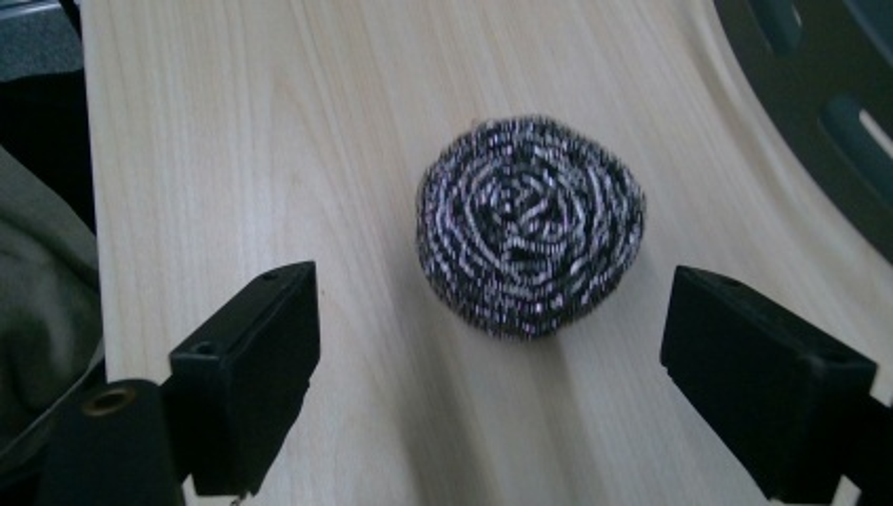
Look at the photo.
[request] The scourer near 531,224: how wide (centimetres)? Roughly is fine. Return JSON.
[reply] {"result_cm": 5}
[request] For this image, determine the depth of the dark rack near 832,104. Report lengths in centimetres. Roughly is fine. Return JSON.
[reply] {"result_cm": 14}
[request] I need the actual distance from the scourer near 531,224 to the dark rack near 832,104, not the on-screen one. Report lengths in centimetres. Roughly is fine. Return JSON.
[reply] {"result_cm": 11}
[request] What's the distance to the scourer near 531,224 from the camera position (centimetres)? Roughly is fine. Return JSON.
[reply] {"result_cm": 11}
